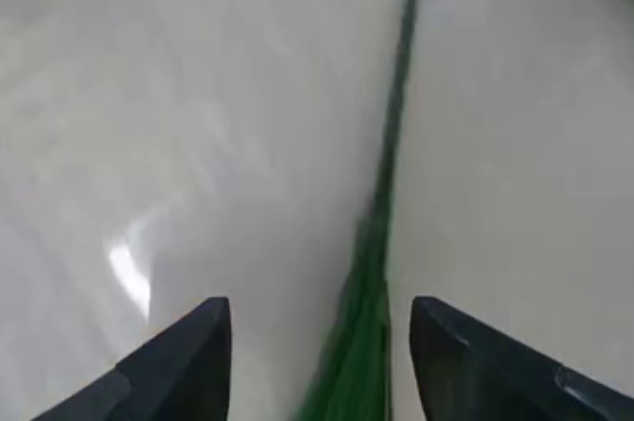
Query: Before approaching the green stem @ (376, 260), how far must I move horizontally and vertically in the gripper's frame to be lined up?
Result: 2.9 cm right, 2.6 cm down
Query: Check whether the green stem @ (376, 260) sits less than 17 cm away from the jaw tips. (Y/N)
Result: Y
